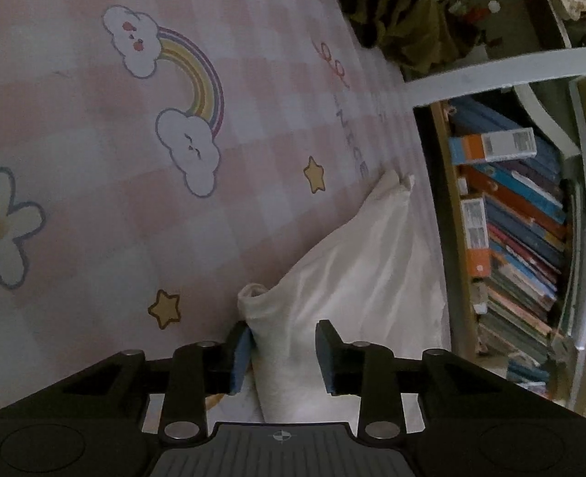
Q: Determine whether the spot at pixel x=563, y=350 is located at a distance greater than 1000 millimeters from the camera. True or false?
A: false
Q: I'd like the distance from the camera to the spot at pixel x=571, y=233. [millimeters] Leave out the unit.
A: 447
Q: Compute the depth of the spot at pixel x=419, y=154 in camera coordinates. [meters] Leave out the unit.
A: 0.465
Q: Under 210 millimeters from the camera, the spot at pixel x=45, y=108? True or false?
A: true
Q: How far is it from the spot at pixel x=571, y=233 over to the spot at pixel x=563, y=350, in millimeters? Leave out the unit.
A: 365
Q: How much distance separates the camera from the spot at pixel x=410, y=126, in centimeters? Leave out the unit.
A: 45.0
